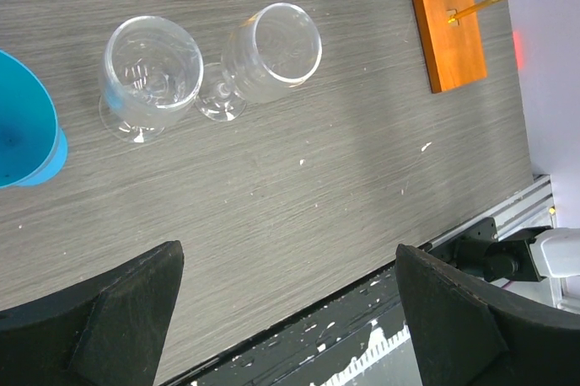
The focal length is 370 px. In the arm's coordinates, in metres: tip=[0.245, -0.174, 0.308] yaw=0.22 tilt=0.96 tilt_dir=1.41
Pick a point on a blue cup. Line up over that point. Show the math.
Blue cup: at (2, 145)
Where the gripper would land: (167, 217)
Gap right in the image ≈ -0.139 m
Gap up in the image ≈ 0.065 m
Image right, in the arm's axes = (cos(yaw), sin(yaw)) = (cos(0.22), sin(0.22)) = (0.976, 0.218)
Image up, in the arm's axes = (-sin(yaw), cos(yaw)) = (-0.218, 0.976)
Move = gap right × image right + gap up × image up = -0.139 × (0.976, 0.218) + 0.065 × (-0.218, 0.976) = (-0.150, 0.033) m
Goal = tip + move = (0.245, -0.174) + (-0.150, 0.033) = (0.095, -0.141) m
Distance to move = √((-0.150)² + 0.033²) = 0.154 m
Lined up already (within 0.02 m)? 0.154 ≥ 0.02, so no
